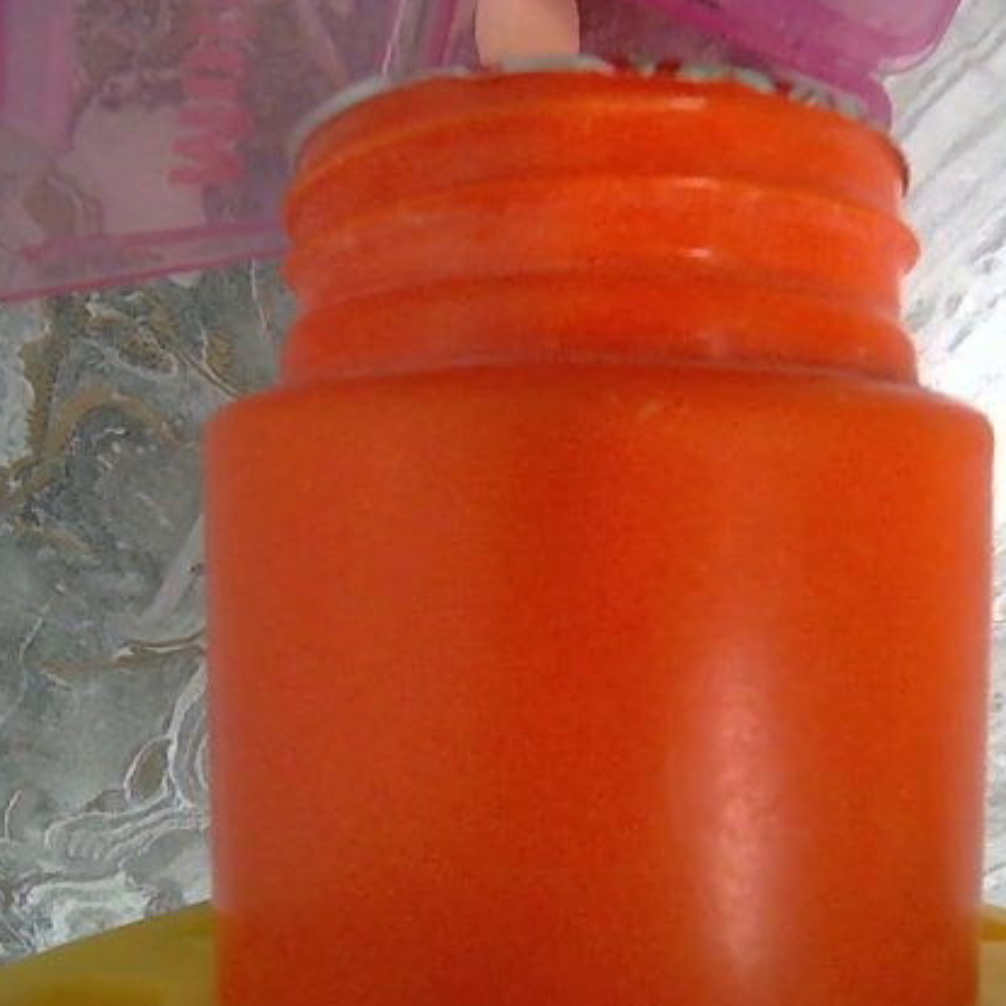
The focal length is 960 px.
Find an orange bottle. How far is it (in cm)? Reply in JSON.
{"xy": [592, 650], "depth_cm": 5.1}
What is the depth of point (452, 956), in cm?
5.3
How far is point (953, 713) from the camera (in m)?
0.059
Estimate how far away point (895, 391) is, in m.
0.056
